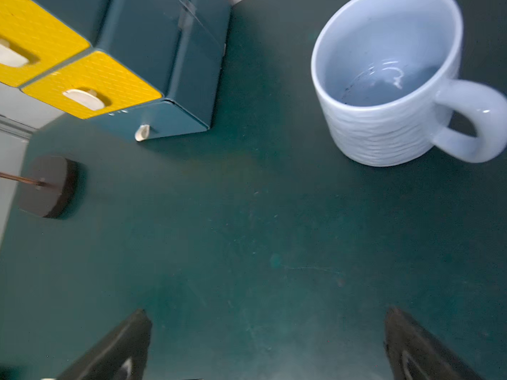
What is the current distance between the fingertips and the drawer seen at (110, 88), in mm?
Right now, the drawer seen at (110, 88) is 290 mm from the gripper tips.
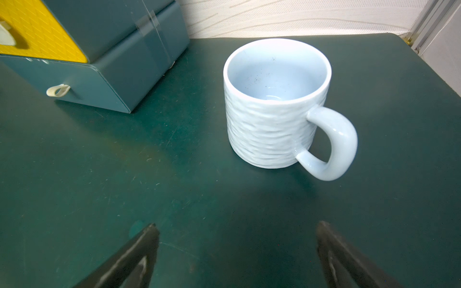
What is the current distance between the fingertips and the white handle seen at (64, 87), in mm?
Right now, the white handle seen at (64, 87) is 315 mm from the gripper tips.
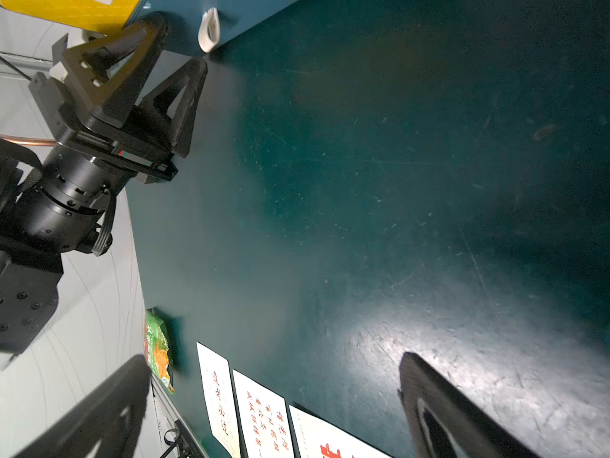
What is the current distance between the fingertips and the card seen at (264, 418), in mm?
Right now, the card seen at (264, 418) is 232 mm from the gripper tips.
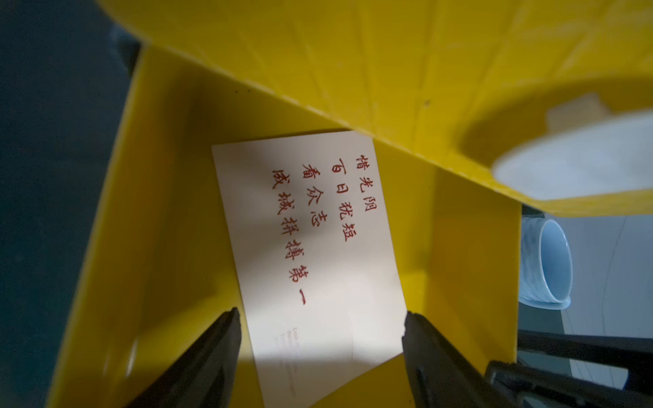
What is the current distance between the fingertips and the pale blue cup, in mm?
Right now, the pale blue cup is 325 mm from the gripper tips.
